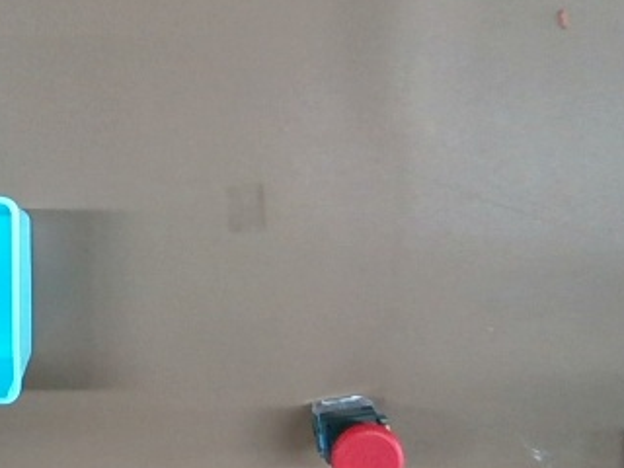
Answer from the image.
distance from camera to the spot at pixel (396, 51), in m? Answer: roughly 0.476 m
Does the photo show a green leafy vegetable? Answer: no
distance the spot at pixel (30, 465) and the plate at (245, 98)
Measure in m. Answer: not in frame
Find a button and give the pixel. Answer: (361, 451)
